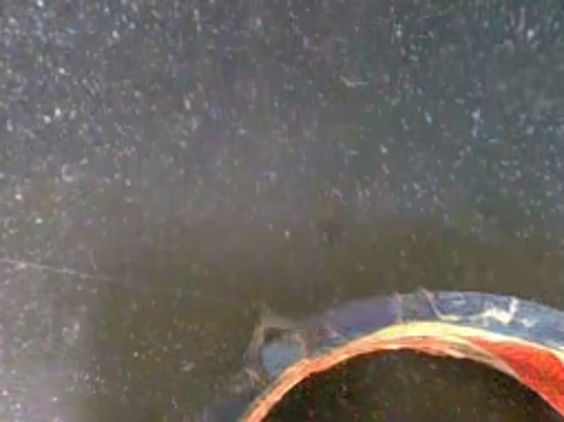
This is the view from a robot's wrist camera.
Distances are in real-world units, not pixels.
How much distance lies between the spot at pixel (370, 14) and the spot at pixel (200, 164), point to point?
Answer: Around 5.7 cm.
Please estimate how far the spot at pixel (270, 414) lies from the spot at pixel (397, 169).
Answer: 6.4 cm
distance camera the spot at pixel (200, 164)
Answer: Roughly 17.6 cm from the viewpoint.
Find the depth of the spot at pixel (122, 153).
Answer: That's 17.8 cm.
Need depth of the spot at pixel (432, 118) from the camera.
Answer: Its depth is about 17.6 cm.
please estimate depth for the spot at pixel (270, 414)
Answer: Depth: 15.9 cm.
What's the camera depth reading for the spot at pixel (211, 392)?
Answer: 16.2 cm.
